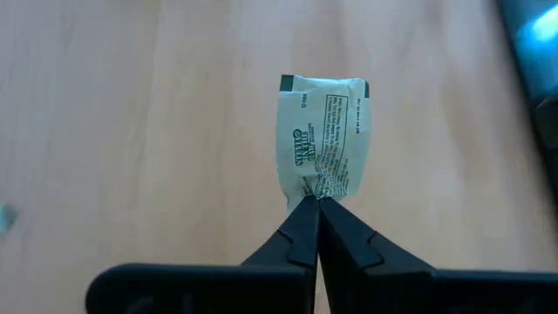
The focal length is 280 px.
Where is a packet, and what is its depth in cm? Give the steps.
Location: (316, 189)
Edges: (277, 144), (368, 147)
Size in the image = sqrt((368 - 277)^2 + (147 - 144)^2) = 91 px
Physical size ≈ 3.4 cm
Distance = focal length * physical size / size in the image = 280 * 3.4 / 91 = 10.5 cm
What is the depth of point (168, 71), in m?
0.18
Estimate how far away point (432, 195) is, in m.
0.21
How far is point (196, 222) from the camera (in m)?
0.16
